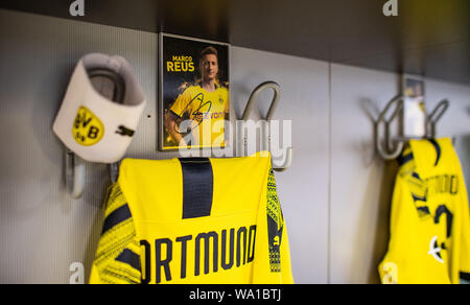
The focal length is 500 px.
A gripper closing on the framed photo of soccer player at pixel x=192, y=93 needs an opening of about 0.094 m.
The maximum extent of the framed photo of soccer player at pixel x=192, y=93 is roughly 0.145 m.
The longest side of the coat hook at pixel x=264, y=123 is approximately 0.128 m.
